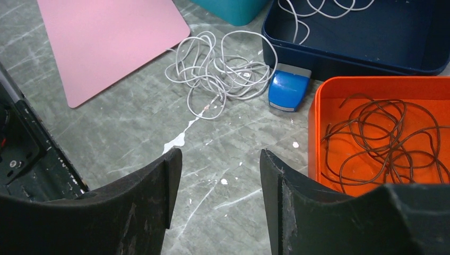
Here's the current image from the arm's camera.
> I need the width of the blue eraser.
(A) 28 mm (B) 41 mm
B
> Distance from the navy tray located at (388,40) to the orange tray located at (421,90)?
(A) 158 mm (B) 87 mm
B
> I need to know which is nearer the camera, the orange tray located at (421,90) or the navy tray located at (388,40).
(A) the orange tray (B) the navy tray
A
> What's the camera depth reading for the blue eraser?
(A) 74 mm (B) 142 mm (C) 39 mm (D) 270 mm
D
